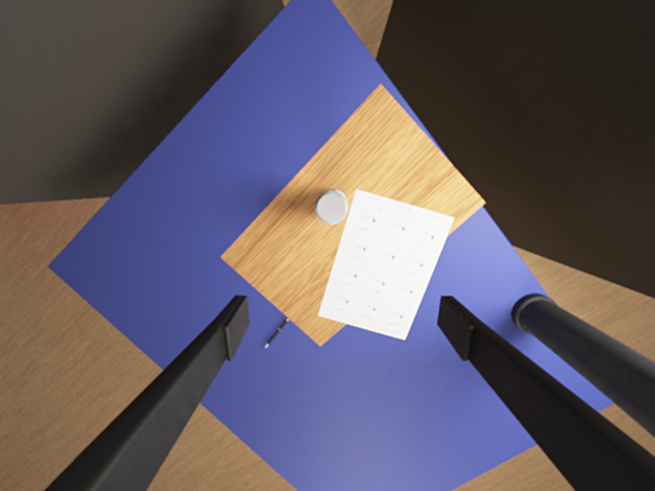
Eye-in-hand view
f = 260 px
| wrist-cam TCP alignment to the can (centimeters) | 0.1 to the left / 1.8 up |
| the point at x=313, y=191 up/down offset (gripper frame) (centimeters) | 3.0 up |
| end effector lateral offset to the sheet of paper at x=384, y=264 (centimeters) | 11.6 to the right |
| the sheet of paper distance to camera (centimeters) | 57.1 |
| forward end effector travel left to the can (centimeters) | 28.3 |
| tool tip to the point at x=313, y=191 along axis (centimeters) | 41.9 |
